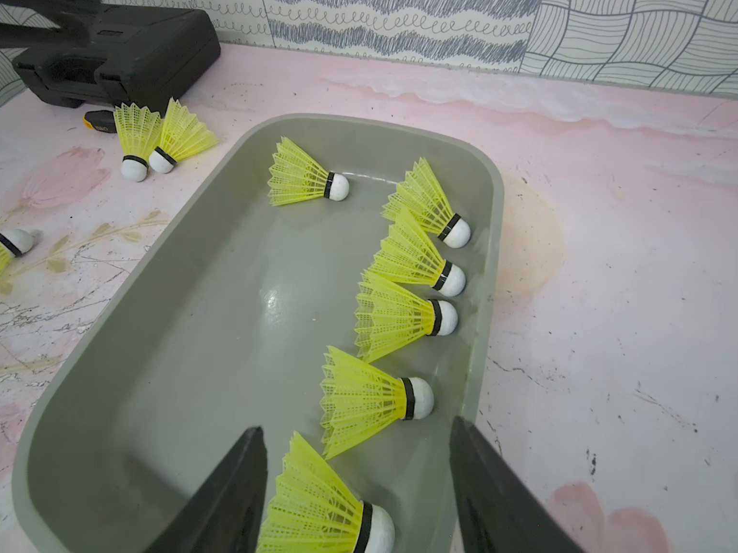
<question>In this image, is the shuttlecock seen at (316, 515) less than 6 cm from the tips of the fingers?
(1) No (2) Yes</question>
<answer>(1) No</answer>
